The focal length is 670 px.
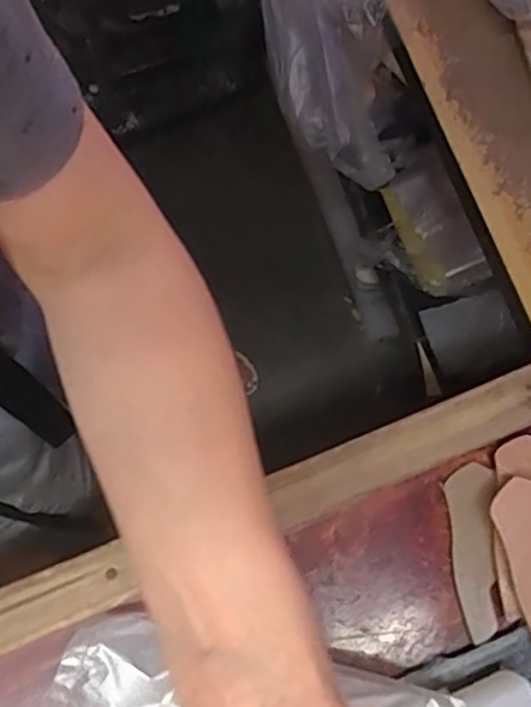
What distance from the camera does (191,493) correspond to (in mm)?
257

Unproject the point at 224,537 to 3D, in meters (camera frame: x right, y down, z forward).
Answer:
(-0.014, 0.065, 0.250)

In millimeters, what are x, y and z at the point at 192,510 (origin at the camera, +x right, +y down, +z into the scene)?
(-26, 57, 254)

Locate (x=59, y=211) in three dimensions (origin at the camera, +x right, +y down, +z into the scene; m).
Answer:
(-0.085, -0.059, 0.279)

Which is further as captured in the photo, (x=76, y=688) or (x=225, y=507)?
(x=76, y=688)

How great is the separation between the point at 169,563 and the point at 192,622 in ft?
0.071

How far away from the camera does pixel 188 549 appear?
0.251 m

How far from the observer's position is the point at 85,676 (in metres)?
0.362

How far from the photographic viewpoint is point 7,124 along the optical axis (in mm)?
246

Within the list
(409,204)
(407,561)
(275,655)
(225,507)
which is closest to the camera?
(275,655)

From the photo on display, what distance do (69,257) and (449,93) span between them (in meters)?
0.518

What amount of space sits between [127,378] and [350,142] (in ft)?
1.875

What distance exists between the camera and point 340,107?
2.451 ft

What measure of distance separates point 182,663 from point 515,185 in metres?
0.545

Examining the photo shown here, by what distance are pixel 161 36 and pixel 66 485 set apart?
106.2 cm

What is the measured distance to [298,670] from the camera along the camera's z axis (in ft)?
0.747

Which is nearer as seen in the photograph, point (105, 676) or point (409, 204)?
point (105, 676)

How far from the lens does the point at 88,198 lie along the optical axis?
288 mm

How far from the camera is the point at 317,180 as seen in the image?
54.30 inches

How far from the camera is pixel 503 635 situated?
377mm

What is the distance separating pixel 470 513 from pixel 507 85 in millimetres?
466

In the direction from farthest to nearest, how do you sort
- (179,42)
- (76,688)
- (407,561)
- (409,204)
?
(179,42) → (409,204) → (407,561) → (76,688)

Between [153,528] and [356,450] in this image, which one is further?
[356,450]
